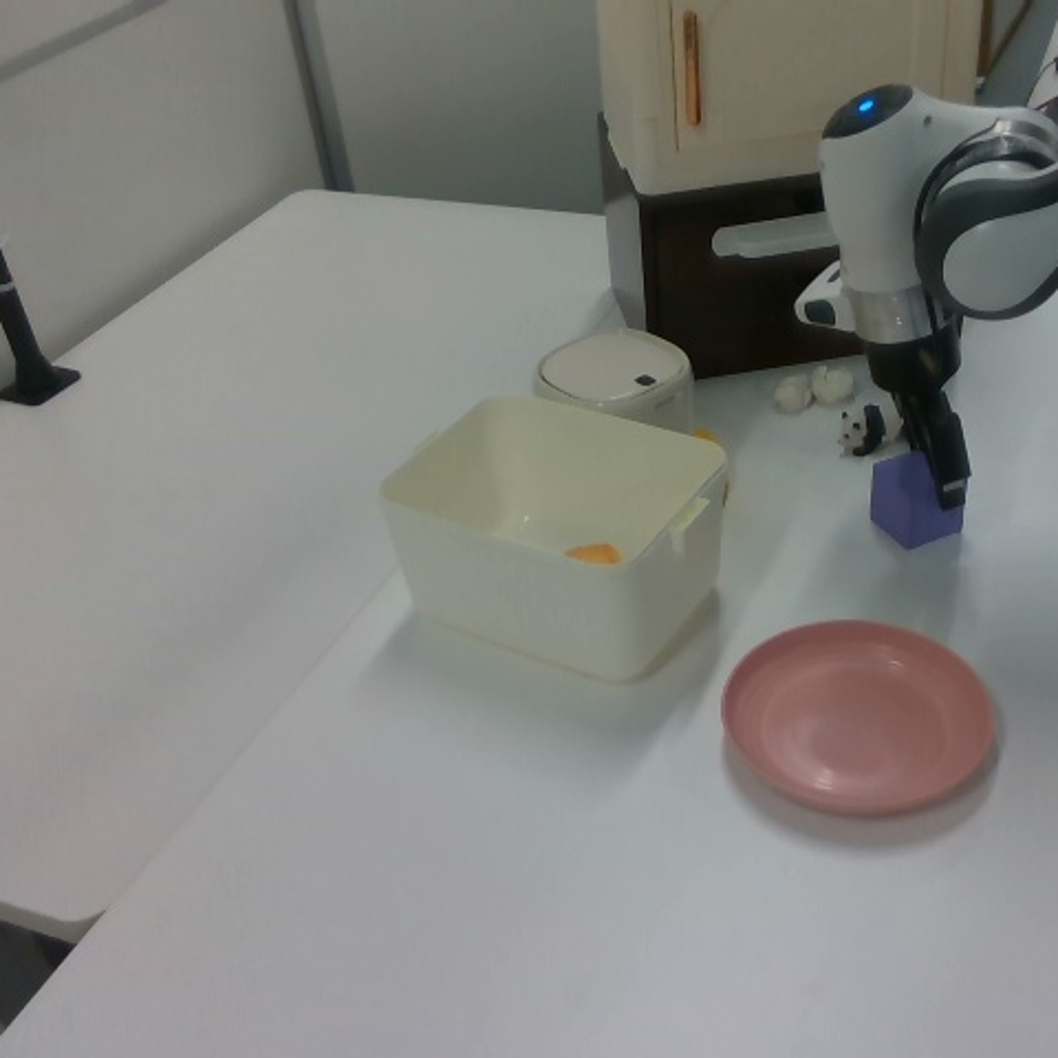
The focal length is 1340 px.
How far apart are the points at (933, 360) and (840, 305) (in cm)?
8.6
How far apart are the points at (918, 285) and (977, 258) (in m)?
0.128
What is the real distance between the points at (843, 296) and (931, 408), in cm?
12.1
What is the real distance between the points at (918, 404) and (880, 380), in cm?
3.6
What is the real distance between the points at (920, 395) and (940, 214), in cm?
21.1
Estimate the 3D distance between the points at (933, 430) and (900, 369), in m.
0.056
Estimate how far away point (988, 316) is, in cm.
93.4
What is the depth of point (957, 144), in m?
0.960
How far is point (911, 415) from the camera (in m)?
1.113
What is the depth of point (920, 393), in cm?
108.3
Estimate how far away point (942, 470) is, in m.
1.087
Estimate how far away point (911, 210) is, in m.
0.981
